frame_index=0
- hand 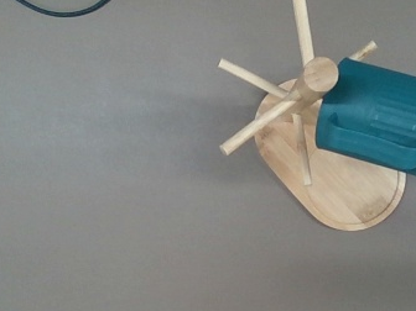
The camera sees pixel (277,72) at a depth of 62.7 centimeters.
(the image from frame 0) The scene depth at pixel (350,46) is 62.0 centimeters.
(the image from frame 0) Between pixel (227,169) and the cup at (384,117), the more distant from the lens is pixel (227,169).
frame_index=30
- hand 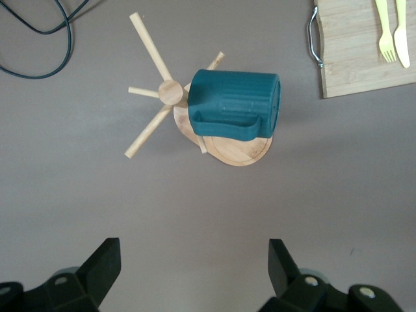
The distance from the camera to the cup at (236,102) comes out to 27.9 centimeters.
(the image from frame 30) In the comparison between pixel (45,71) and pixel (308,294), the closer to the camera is pixel (308,294).
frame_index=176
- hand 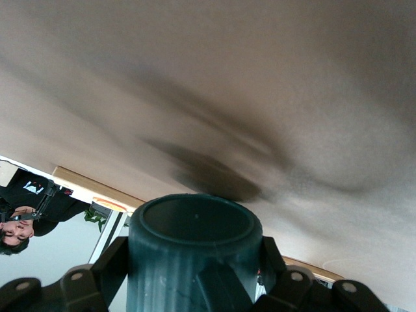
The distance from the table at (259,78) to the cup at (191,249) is 8.1 centimeters.
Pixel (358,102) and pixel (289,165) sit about 4.7 centimeters from each other.
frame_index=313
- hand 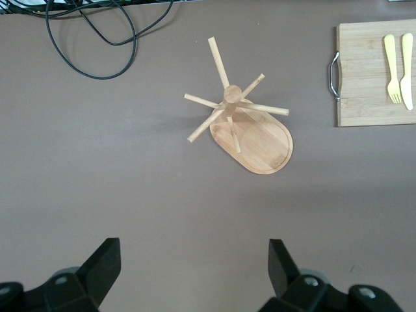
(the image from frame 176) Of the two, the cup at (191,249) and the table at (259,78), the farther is the cup.
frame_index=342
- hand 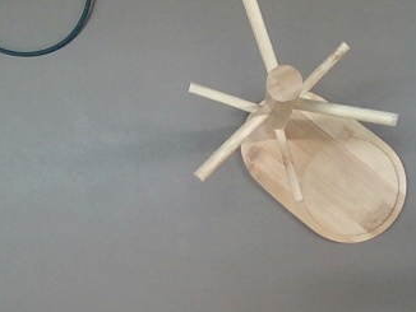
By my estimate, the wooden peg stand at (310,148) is 60.3 centimeters from the camera.
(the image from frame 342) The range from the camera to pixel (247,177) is 62.1 centimeters.
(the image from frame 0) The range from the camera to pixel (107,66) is 64.6 centimeters.
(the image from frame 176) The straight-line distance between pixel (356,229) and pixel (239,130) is 11.1 centimeters.
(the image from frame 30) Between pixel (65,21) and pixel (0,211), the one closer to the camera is pixel (65,21).
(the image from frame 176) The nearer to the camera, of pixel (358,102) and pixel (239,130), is pixel (358,102).
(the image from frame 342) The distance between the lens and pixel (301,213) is 60.0 centimeters.
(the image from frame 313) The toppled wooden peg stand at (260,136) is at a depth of 61.3 centimeters.
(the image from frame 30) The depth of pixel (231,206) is 56.8 centimeters.
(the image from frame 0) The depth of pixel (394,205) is 60.3 centimeters.
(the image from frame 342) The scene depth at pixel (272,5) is 63.0 centimeters.
